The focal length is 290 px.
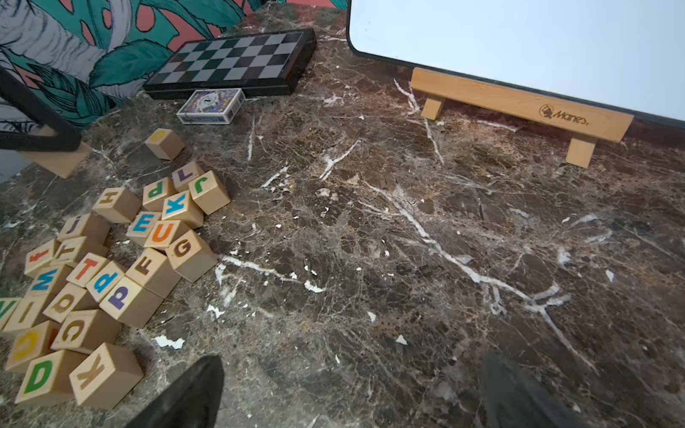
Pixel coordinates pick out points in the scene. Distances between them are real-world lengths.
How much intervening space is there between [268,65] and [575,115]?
409 mm

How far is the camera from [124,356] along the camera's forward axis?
0.795 ft

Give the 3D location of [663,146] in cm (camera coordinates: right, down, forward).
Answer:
(31.0, -6.1, 26.8)

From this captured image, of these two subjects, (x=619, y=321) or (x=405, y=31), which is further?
(x=405, y=31)

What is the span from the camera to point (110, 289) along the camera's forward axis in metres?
0.267

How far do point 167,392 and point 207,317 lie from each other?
20.9 centimetres

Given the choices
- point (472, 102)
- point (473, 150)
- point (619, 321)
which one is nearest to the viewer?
point (619, 321)

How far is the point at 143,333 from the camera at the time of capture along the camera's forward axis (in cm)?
26.9

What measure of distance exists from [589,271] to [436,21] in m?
0.257

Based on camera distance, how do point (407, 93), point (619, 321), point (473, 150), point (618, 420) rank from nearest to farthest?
point (618, 420) → point (619, 321) → point (473, 150) → point (407, 93)

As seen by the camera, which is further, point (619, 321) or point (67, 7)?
point (67, 7)

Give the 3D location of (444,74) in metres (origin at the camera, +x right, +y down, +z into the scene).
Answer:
(0.110, -0.139, 0.299)

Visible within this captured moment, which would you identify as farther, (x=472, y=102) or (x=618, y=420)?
(x=472, y=102)

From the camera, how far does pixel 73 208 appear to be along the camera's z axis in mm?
395

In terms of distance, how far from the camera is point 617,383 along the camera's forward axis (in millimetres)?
183

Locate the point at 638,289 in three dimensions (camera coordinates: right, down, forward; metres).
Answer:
(0.220, 0.052, 0.209)

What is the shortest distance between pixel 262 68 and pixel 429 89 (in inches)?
10.89

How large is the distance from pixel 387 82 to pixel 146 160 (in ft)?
1.220

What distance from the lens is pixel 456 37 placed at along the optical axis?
0.282 metres

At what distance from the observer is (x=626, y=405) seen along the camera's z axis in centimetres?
17.7

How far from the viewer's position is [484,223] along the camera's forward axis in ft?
0.860

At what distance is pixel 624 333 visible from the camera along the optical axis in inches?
7.73

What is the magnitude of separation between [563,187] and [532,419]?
0.878 feet
